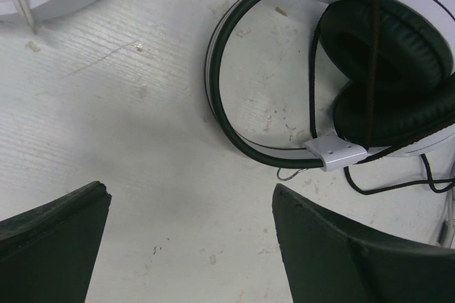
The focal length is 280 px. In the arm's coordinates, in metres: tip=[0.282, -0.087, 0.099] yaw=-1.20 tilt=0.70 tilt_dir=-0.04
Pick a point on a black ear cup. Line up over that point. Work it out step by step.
Black ear cup: pixel (415, 62)
Spot straight below the gripper: (157, 150)
Error right in the image ≈ 0.151 m
Error up in the image ≈ 0.070 m
Image right, in the arm's axes = (cos(yaw), sin(yaw)) = (cos(-1.20), sin(-1.20)) = (0.362, -0.932)
Image up, in the arm's axes = (-sin(yaw), cos(yaw)) = (0.932, 0.362)
Move = error right × image right + error up × image up = 0.151 × (0.362, -0.932) + 0.070 × (0.932, 0.362) = (0.120, -0.115) m
Goal = tip + move = (0.282, -0.087) + (0.120, -0.115) = (0.402, -0.202) m
Length of the move = √(0.120² + (-0.115)²) = 0.166 m
Already lined up (within 0.02 m)? 0.166 ≥ 0.02, so no
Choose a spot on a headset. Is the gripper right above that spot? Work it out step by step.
Headset: pixel (402, 35)
Spot straight below the gripper: (157, 150)
Error right in the image ≈ 0.139 m
Error up in the image ≈ 0.085 m
Image right, in the arm's axes = (cos(yaw), sin(yaw)) = (cos(-1.20), sin(-1.20)) = (0.362, -0.932)
Image up, in the arm's axes = (-sin(yaw), cos(yaw)) = (0.932, 0.362)
Move = error right × image right + error up × image up = 0.139 × (0.362, -0.932) + 0.085 × (0.932, 0.362) = (0.130, -0.099) m
Goal = tip + move = (0.282, -0.087) + (0.130, -0.099) = (0.412, -0.186) m
Length of the move = √(0.130² + (-0.099)²) = 0.163 m
Lined up (within 0.02 m)? 0.163 ≥ 0.02, so no
